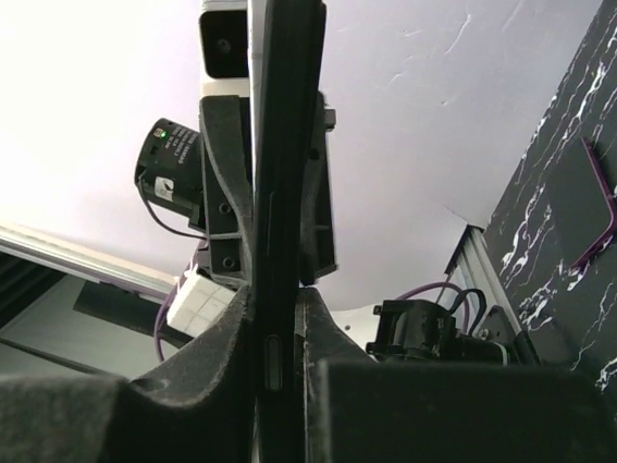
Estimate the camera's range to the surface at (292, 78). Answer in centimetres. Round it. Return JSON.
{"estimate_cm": 11}
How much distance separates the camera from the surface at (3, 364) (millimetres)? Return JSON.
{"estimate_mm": 3098}
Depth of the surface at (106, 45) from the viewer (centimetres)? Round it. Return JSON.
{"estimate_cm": 72}
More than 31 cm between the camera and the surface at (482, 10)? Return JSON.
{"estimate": true}
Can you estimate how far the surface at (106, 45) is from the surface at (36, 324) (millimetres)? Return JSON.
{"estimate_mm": 3275}
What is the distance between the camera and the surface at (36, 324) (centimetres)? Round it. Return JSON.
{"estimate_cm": 337}
